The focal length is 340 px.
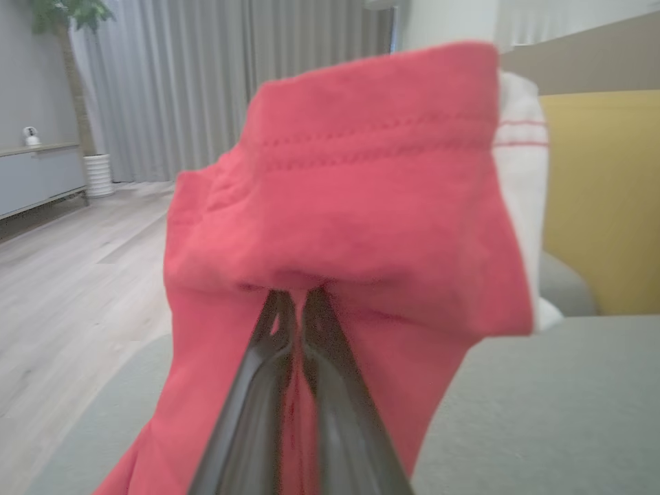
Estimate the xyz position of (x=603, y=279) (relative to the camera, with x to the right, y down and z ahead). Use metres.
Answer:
(0.538, 0.063, 0.696)

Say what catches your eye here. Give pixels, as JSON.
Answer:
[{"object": "garment", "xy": [350, 192]}]

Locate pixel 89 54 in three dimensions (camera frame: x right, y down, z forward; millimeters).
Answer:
(-2406, -1954, 3139)

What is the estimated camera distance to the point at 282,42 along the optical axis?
130.45 inches

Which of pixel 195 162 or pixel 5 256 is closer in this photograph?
pixel 5 256

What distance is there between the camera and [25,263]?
150.6 cm

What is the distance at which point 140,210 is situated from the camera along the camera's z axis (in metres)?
2.484

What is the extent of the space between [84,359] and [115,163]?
132.32 inches

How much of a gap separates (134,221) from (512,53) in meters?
2.335

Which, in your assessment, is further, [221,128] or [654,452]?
[221,128]

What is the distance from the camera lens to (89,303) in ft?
3.878

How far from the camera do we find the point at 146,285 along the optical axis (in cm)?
131.8

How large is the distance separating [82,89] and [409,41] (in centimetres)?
289.1

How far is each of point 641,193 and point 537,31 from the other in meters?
1.253

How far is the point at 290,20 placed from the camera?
10.690 ft

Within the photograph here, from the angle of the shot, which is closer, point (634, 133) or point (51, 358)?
point (634, 133)

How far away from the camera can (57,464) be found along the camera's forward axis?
9.92 inches

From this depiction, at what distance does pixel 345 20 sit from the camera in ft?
10.877
